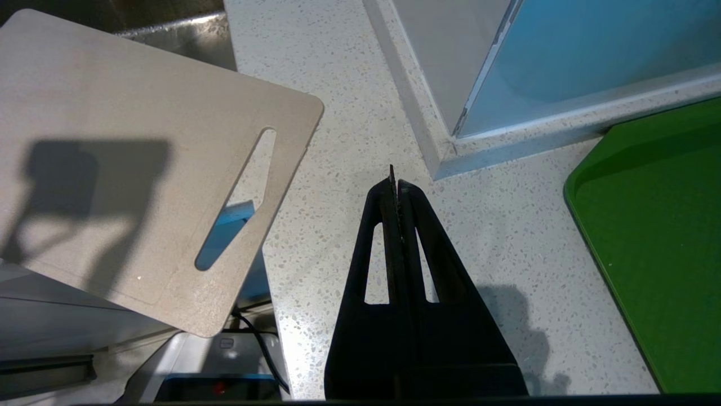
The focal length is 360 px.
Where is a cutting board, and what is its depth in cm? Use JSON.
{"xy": [133, 123], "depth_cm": 35.4}
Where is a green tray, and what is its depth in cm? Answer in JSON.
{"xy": [642, 190], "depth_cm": 37.4}
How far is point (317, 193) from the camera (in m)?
0.348
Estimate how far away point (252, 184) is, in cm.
34.7
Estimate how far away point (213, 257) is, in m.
0.325
